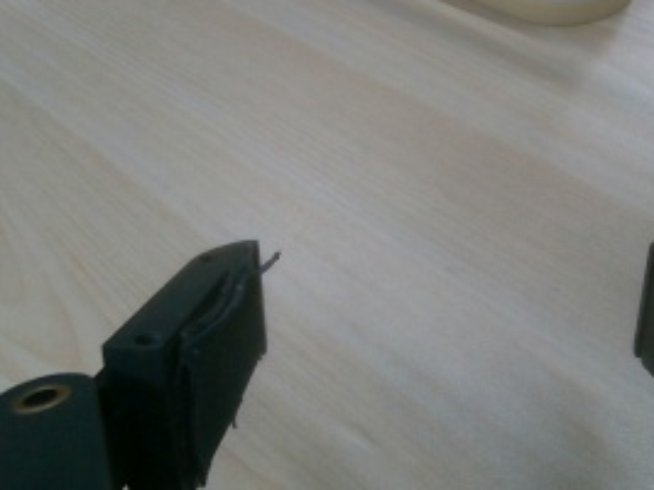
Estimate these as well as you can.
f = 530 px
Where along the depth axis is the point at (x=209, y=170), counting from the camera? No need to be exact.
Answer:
0.18m.
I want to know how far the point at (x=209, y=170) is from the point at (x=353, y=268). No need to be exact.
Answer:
0.06m.
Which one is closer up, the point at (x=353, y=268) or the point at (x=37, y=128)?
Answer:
The point at (x=353, y=268).
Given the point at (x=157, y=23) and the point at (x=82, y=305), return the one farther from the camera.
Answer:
The point at (x=157, y=23).
